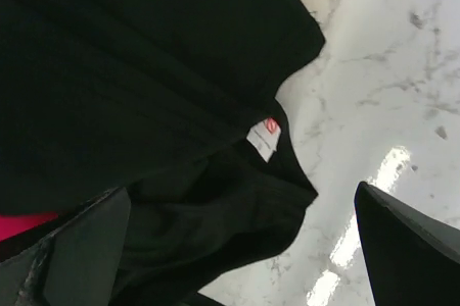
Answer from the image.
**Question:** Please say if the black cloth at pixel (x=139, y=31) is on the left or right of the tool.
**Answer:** left

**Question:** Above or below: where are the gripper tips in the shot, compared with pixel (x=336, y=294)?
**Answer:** above

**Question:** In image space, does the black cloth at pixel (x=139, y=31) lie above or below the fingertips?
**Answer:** above

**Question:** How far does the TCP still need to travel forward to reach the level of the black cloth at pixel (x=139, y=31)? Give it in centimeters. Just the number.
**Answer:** 7.2

